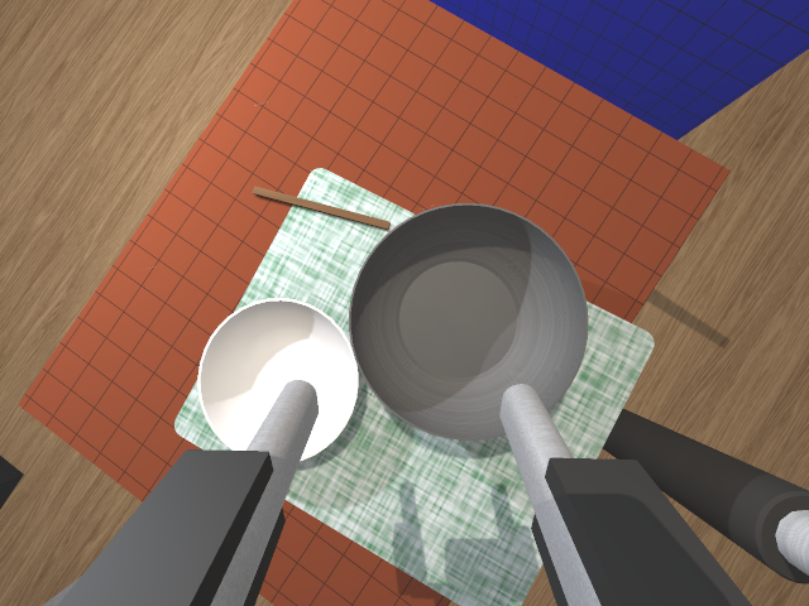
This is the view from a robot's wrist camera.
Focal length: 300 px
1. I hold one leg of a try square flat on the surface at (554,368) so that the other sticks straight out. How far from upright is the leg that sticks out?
66°.
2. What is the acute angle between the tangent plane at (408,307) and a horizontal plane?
0°.
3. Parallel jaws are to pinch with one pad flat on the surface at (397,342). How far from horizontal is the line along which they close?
56°.
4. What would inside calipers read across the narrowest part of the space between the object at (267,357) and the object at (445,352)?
1.7 cm.
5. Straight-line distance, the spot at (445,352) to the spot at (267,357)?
20.9 cm.
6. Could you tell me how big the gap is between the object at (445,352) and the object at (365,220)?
4.5 cm.
